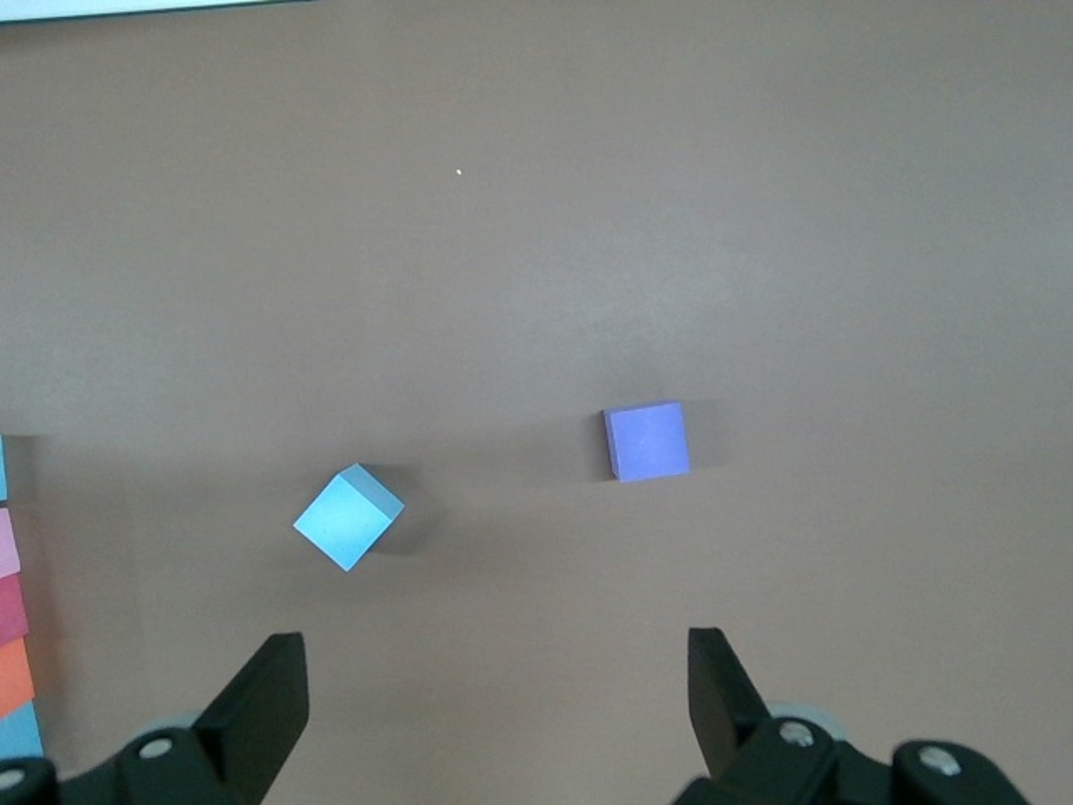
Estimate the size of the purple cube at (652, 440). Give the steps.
Actual size ≈ 6.4 cm
Endpoints: (608, 447), (685, 436)
Size in the image = √((685 − 608)² + (447 − 436)²) = 78 px
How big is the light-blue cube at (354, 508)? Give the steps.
Actual size ≈ 7.1 cm
Endpoints: (320, 547), (377, 484)
Size in the image = √((377 − 320)² + (547 − 484)²) = 85 px
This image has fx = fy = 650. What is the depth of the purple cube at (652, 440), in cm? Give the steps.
Distance from the camera = focal length × actual size ÷ size in the image = 650 × 6.4 ÷ 78 = 53.3 cm
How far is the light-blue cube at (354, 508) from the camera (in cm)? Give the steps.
Distance from the camera = focal length × actual size ÷ size in the image = 650 × 7.1 ÷ 85 = 54.3 cm
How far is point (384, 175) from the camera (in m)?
0.587
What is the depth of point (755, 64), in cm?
58.4
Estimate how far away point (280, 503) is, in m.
0.603
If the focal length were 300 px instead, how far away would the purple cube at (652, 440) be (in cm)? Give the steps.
Distance from the camera = focal length × actual size ÷ size in the image = 300 × 6.4 ÷ 78 = 24.6 cm
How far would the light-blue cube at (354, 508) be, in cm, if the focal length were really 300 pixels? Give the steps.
Distance from the camera = focal length × actual size ÷ size in the image = 300 × 7.1 ÷ 85 = 25.1 cm
